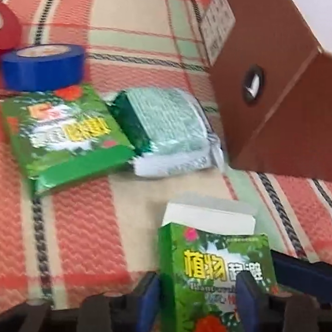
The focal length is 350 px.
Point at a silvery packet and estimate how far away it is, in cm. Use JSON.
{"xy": [173, 133], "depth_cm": 18.6}
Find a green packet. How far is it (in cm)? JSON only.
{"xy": [65, 142], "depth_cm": 16.7}
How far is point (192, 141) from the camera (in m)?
0.190
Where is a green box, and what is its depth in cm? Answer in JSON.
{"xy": [205, 273], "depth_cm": 15.2}
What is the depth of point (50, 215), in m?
0.161
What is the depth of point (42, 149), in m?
0.158
